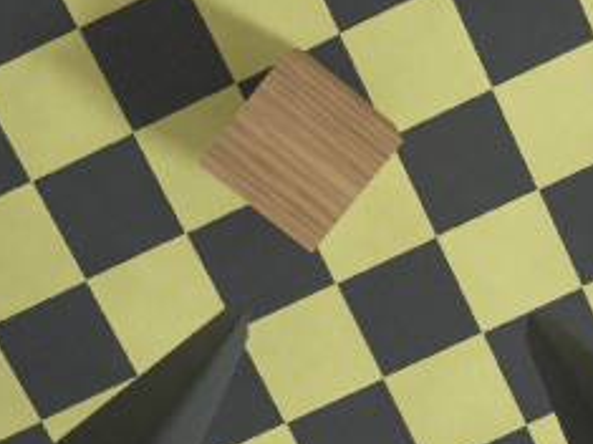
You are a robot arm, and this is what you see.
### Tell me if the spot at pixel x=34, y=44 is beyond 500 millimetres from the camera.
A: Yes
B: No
B

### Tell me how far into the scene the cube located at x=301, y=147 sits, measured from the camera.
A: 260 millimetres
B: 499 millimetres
A

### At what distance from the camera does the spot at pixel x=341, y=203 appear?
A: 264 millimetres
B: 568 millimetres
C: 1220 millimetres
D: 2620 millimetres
A

